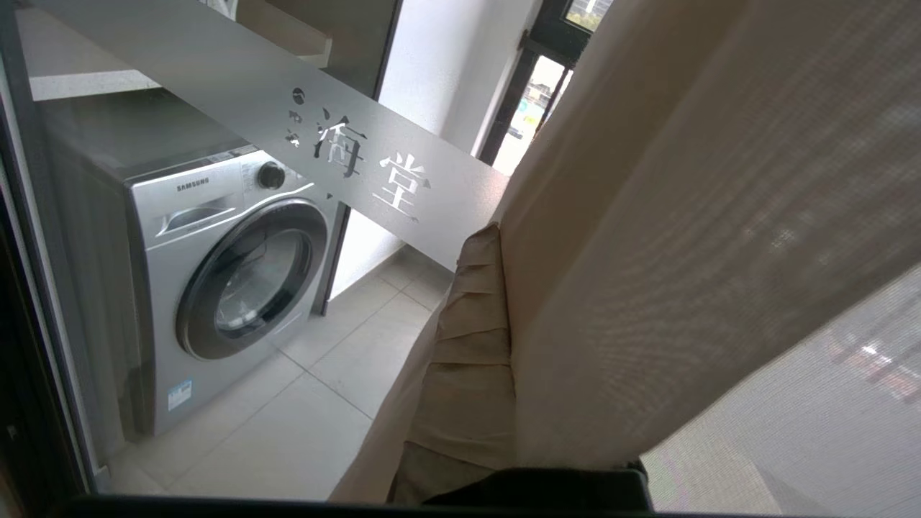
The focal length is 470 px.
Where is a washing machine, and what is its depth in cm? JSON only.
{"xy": [196, 221], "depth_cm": 91.9}
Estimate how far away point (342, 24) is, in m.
1.175
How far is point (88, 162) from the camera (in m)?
0.751
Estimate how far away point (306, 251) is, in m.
1.317
